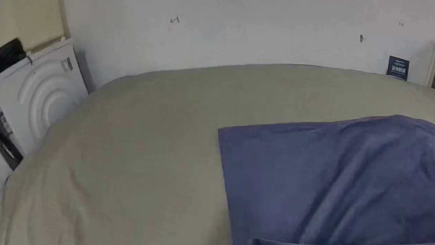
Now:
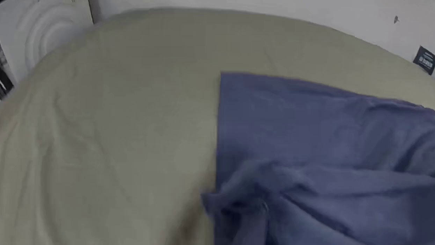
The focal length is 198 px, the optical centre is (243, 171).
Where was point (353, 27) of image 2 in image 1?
[324, 58]
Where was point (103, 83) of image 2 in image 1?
[115, 159]
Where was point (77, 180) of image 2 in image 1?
out of view
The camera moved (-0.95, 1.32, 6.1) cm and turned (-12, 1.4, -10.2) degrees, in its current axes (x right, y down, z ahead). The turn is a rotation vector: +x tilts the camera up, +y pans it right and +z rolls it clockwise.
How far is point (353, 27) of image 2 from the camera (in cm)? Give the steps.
Same point in image 1: (324, 58)
Lens distortion: too large to triangulate
Estimated depth ≈ 70.1 cm
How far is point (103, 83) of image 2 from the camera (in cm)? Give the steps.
Same point in image 1: (115, 159)
Lens distortion: too large to triangulate
Estimated depth ≈ 27.6 cm
